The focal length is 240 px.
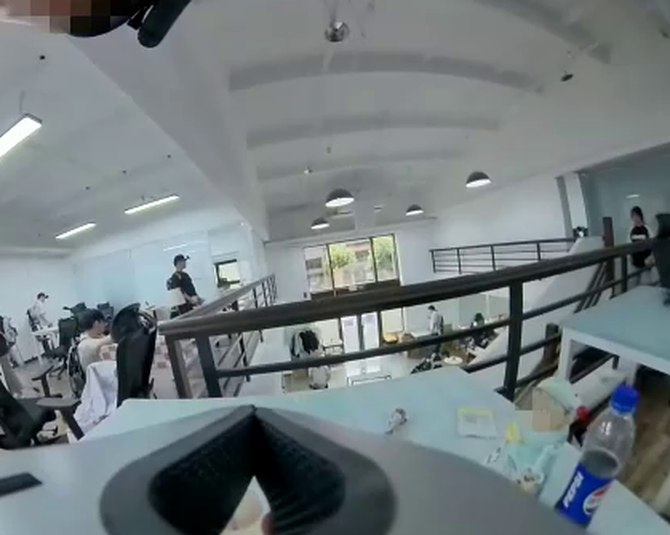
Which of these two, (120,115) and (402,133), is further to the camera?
(402,133)

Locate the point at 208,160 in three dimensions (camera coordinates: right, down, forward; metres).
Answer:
(-0.982, -0.918, 1.740)

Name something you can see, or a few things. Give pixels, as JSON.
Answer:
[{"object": "cup", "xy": [248, 523]}]

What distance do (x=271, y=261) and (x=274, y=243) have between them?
20.93 inches

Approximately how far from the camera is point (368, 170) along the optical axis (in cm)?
645.6

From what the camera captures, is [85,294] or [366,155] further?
[366,155]

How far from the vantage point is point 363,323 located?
8.441 meters

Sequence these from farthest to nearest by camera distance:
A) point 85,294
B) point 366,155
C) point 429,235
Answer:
point 429,235 > point 366,155 > point 85,294

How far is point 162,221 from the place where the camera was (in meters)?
4.467

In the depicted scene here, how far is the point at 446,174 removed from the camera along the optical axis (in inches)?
279.23

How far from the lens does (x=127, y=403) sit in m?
0.590

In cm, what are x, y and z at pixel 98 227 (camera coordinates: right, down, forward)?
(-511.9, -108.1, 373.0)

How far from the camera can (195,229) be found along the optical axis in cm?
477.4

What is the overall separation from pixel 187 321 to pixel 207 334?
9.5cm

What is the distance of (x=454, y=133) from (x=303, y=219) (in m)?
4.424

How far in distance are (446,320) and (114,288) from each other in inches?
375.59

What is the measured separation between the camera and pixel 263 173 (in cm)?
540.8

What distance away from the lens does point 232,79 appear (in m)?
2.564
